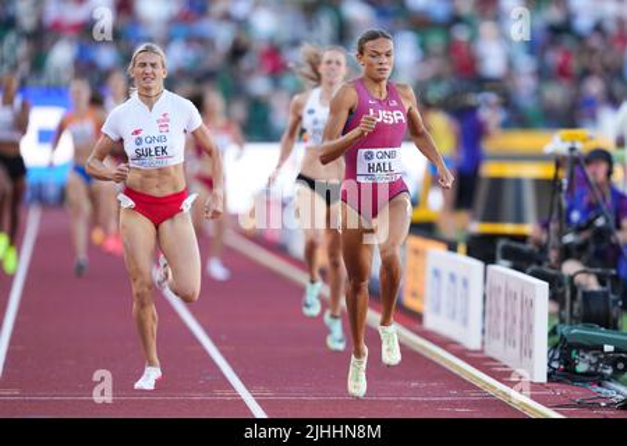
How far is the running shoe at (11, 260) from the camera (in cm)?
1993.8
